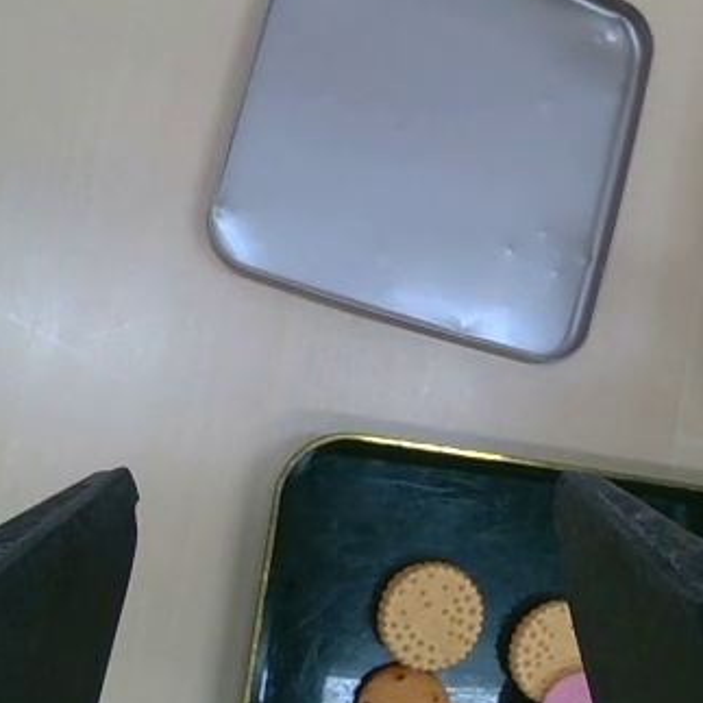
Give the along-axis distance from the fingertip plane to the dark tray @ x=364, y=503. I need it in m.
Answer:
0.121 m
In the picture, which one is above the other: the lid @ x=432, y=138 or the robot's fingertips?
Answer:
the lid @ x=432, y=138
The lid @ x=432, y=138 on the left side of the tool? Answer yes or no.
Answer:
no
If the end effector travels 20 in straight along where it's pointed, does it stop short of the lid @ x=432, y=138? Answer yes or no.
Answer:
no
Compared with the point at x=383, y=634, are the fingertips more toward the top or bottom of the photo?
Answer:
top
